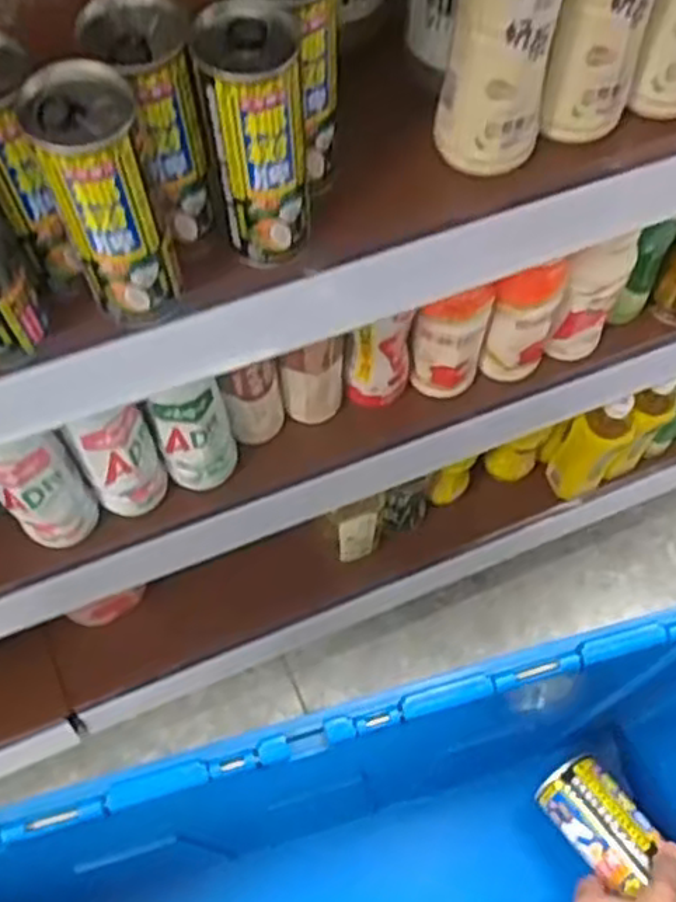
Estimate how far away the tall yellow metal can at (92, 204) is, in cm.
44.7
